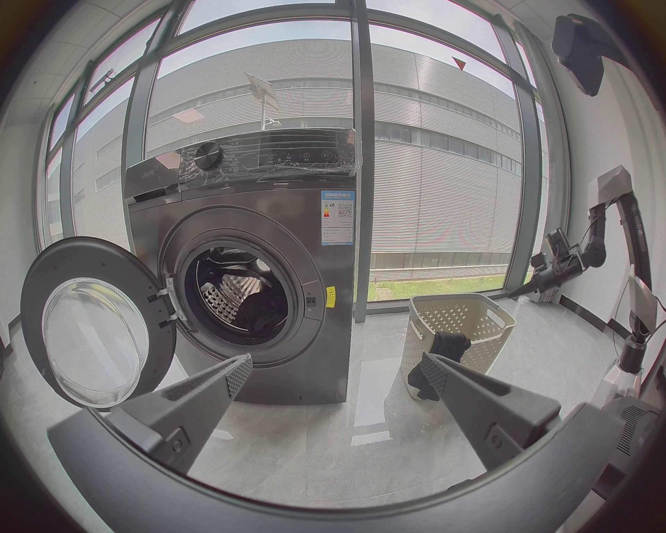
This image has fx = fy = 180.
Question: What's the z-distance of the spot at 224,338 from the camera? Roughly is fine.
Answer: That's 455 millimeters.

Question: So which is further, the spot at 359,309 or the spot at 277,169?
Answer: The spot at 359,309 sits farther back.

Question: Estimate the distance that separates the spot at 359,309 and the spot at 371,276. Roughly is fine.
Answer: Somewhere around 221 millimeters.

